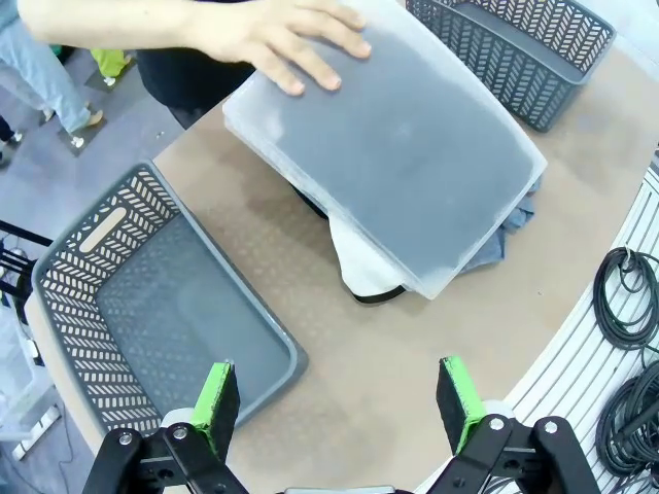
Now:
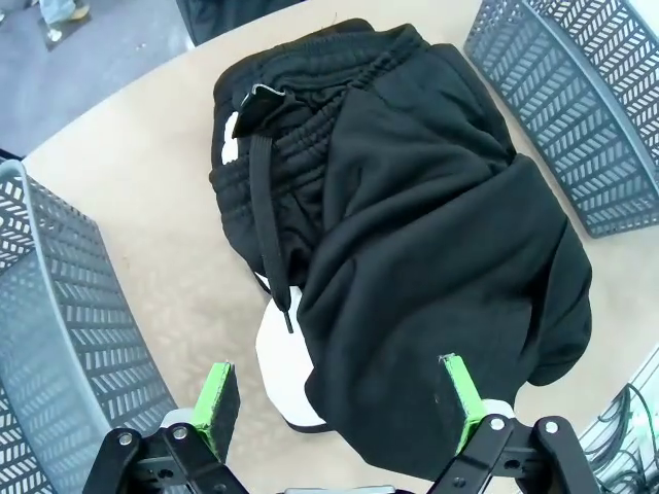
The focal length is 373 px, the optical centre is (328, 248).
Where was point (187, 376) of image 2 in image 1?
[279, 290]
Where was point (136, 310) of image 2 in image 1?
[233, 258]
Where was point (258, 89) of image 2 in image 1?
hidden
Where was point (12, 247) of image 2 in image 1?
[128, 241]
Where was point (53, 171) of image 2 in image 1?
hidden
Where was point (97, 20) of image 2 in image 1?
[112, 121]
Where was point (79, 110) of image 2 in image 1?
hidden
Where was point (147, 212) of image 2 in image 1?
[228, 196]
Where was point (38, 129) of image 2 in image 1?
hidden
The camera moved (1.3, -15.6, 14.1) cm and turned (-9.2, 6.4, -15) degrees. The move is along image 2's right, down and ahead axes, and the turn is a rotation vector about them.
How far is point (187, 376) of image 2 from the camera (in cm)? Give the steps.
Same point in image 1: (279, 290)
Lens distortion: too large to triangulate
Estimated depth ~ 30.1 cm
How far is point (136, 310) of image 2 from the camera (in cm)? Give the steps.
Same point in image 1: (233, 258)
Lens distortion: too large to triangulate
Estimated depth ~ 30.7 cm
